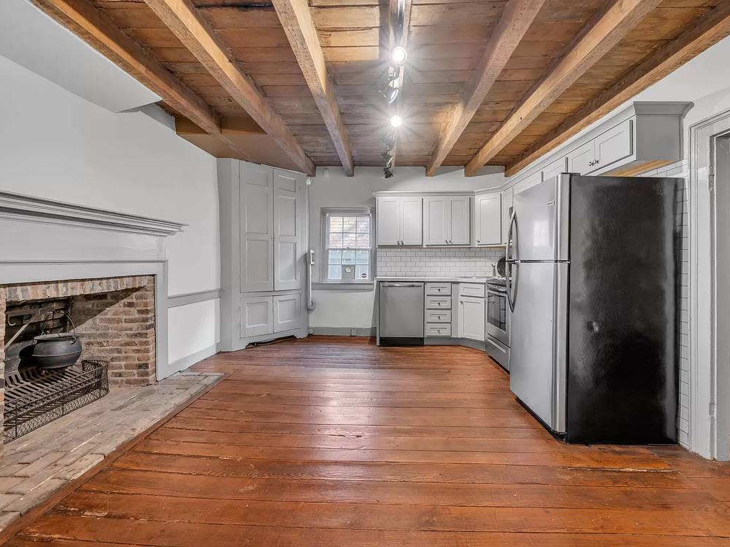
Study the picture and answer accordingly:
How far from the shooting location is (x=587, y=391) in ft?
7.28

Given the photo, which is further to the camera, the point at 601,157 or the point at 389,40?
the point at 601,157

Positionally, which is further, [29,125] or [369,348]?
[369,348]

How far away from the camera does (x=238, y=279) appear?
180 inches

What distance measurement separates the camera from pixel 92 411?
264cm

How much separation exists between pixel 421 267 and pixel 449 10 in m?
3.70

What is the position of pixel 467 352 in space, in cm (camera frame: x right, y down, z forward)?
(130, 99, 449)

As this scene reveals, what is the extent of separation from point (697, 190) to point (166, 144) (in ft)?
13.7

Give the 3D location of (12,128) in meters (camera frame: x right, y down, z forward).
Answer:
(-2.02, -0.83, 2.17)

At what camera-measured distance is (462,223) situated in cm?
507

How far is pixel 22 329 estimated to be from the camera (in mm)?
2523

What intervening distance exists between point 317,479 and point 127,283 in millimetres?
2218

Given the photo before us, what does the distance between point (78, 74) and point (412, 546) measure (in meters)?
3.25

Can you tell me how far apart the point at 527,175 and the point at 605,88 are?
126 cm

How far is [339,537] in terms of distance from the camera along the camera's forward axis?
4.88ft

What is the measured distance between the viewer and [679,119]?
7.05 ft

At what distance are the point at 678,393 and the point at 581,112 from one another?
2491 millimetres

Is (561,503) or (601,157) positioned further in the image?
(601,157)

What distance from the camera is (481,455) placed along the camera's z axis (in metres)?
2.09

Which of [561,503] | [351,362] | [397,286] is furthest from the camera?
[397,286]

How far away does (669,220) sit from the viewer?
2.16m

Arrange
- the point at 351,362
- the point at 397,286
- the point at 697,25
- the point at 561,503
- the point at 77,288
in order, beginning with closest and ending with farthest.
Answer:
the point at 561,503 < the point at 697,25 < the point at 77,288 < the point at 351,362 < the point at 397,286

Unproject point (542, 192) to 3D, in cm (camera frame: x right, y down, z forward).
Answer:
(121, -55, 242)
